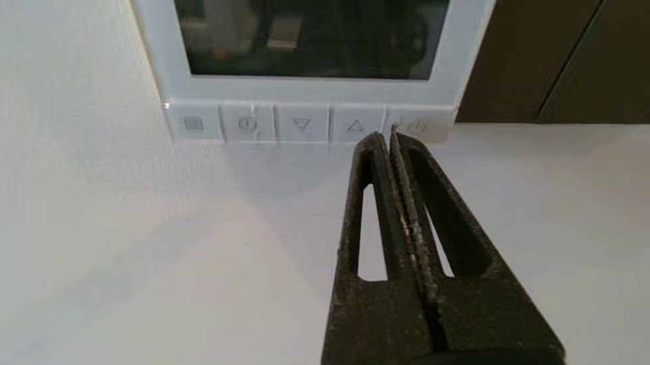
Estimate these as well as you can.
### Please report the distance between the lens and the buttons @ (300, 125). Round it. Say it as you would aloud.
five inches

### Please report the distance between the lens and the up-arrow button @ (356, 125). Round it. Say it as you would aloud.
five inches

### Could you estimate how far the dark brown plate @ (598, 23) is from the camera? Round it. Say it as you would aloud.
four inches

### From the camera, how far is point (649, 99)? Round it. Say it as you would aloud.
five inches

### From the camera's viewpoint, is point (627, 88) closer in than point (263, 361)?
yes

